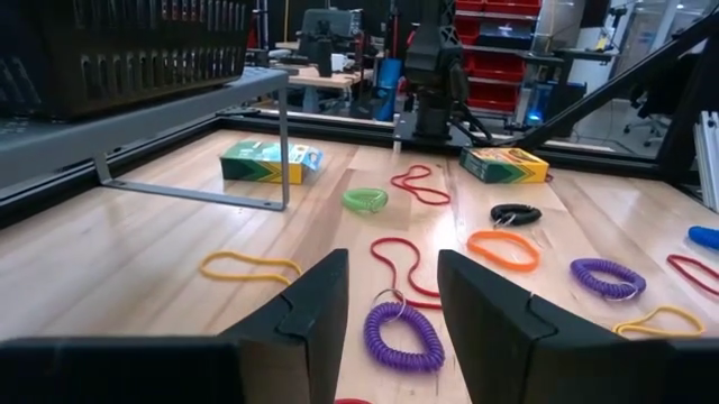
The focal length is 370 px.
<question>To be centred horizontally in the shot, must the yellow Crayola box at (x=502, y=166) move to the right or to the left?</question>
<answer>left</answer>
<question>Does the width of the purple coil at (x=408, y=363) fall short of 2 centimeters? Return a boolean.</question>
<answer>False</answer>
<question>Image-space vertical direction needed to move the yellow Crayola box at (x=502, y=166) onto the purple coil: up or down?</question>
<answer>down</answer>
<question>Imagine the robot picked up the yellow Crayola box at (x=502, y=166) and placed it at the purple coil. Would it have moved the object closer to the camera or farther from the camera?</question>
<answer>closer</answer>
